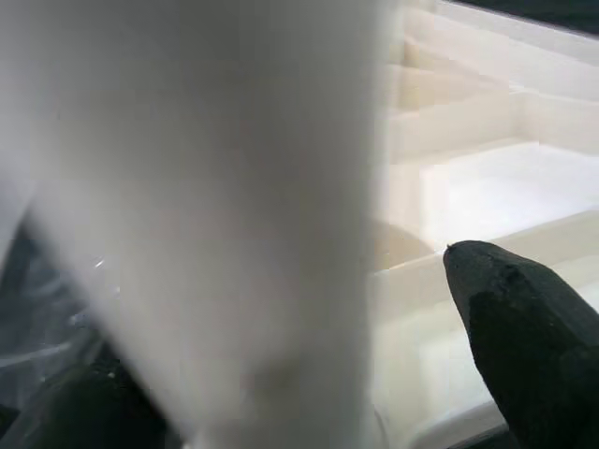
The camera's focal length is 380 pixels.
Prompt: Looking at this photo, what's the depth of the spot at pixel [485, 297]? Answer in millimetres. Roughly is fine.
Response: About 76 mm.

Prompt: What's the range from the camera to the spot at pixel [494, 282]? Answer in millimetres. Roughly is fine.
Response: About 76 mm.

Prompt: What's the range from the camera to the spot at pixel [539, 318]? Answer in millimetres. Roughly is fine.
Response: About 71 mm.

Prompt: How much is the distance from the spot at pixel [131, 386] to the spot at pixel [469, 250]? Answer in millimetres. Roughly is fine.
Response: About 68 mm.

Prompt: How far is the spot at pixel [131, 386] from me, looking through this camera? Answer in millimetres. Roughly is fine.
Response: About 68 mm.

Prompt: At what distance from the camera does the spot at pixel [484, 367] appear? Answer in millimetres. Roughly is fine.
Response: About 75 mm.

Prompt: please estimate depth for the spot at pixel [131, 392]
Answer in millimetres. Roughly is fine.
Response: About 68 mm.

